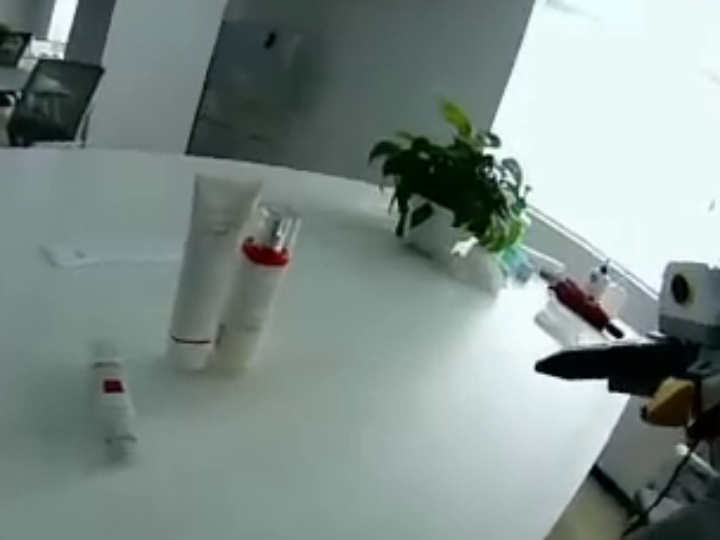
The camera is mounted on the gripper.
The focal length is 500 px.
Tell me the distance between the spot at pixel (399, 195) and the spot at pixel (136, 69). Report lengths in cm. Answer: around 222.6cm
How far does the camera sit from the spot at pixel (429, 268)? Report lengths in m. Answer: around 1.131m
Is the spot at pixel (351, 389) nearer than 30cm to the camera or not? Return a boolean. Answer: false
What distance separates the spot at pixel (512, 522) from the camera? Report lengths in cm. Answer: around 44.7cm
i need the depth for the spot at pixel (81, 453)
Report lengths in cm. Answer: around 30.5cm
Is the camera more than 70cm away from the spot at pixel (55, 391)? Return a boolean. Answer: false
